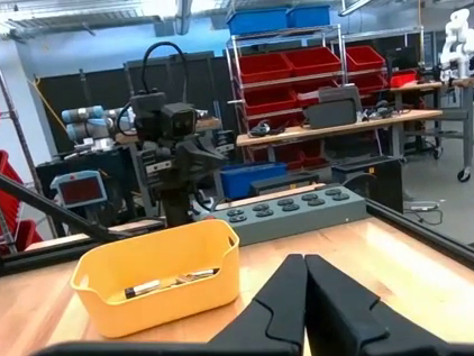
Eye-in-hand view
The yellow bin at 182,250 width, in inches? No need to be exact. 7 in
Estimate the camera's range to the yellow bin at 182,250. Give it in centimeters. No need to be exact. 55 cm
